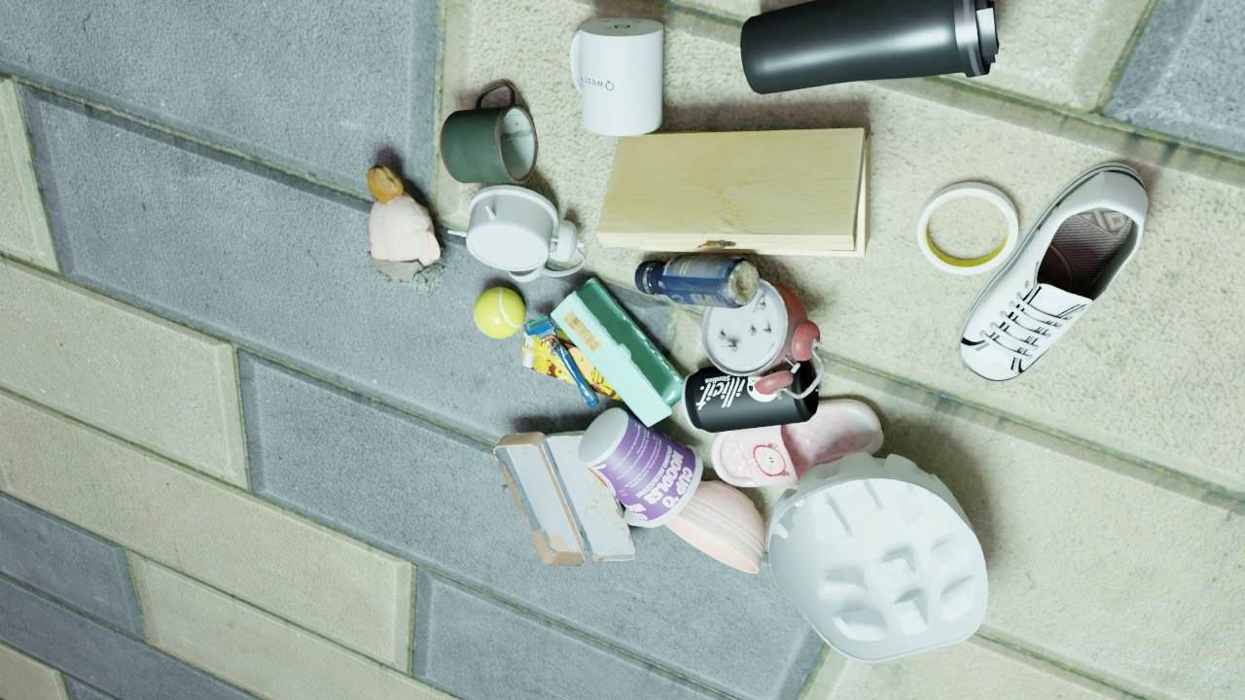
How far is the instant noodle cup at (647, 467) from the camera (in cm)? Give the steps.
Edge pixels: (580, 440), (688, 501)
True size across the line of sight ≈ 15.7 cm
Size in pixels = √((688 - 580)² + (501 - 440)²) = 124 px
Focal length ≈ 890 px
Depth = focal length · true size / size in pixels = 890 · 15.7 / 124 = 112.7 cm
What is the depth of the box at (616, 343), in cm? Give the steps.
Edge pixels: (567, 295), (672, 414)
True size across the line of sight ≈ 19.0 cm
Size in pixels = √((672 - 567)² + (414 - 295)²) = 159 px
Depth = focal length · true size / size in pixels = 890 · 19.0 / 159 = 106.4 cm
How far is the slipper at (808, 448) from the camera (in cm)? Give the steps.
Edge pixels: (716, 472), (879, 420)
True size across the line of sight ≈ 20.9 cm
Size in pixels = √((879 - 716)² + (472 - 420)²) = 171 px
Depth = focal length · true size / size in pixels = 890 · 20.9 / 171 = 108.8 cm
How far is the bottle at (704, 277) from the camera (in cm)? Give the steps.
Edge pixels: (634, 275), (759, 283)
True size across the line of sight ≈ 13.8 cm
Size in pixels = √((759 - 634)² + (283 - 275)²) = 125 px
Depth = focal length · true size / size in pixels = 890 · 13.8 / 125 = 98.3 cm
